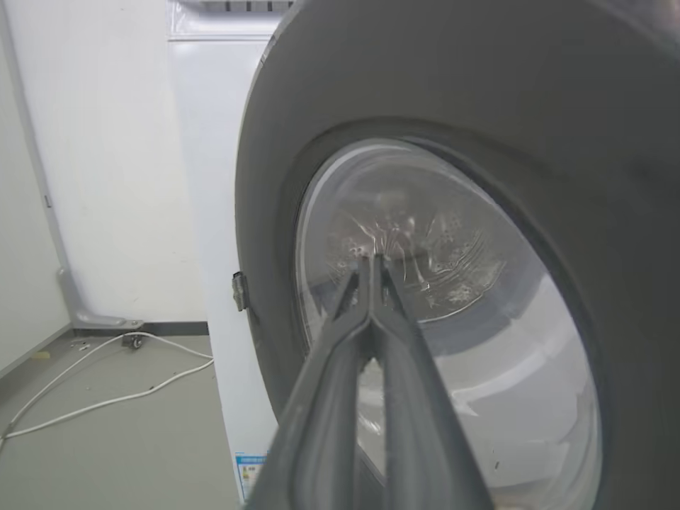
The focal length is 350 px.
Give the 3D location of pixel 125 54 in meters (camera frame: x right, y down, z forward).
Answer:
(-0.553, -0.517, 0.920)

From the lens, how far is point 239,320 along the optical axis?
49.1cm

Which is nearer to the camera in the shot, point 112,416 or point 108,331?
point 112,416

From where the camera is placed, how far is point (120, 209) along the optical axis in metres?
1.073

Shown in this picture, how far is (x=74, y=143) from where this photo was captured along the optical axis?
3.310ft

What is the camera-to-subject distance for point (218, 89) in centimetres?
39.2

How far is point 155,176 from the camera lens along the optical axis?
1.033m

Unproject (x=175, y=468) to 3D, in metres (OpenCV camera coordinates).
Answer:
(-0.335, 0.437, 0.744)

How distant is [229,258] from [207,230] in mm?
44

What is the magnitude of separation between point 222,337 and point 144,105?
78.1 cm

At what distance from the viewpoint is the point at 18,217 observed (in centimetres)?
97.7

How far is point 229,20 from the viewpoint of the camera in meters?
0.368

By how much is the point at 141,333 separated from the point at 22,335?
291 mm

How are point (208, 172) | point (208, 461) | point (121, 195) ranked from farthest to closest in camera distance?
point (121, 195), point (208, 461), point (208, 172)

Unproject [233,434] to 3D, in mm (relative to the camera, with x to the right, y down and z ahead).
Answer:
(-166, 282, 567)

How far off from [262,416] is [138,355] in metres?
0.767

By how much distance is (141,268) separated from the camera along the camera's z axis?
1140 millimetres

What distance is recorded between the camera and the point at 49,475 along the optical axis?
2.445 ft

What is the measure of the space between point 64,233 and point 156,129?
1.459 ft

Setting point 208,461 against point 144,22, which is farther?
point 144,22

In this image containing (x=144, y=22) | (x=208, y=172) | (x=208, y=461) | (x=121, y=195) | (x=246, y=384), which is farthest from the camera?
(x=121, y=195)

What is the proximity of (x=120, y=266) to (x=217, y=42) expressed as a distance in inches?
38.45
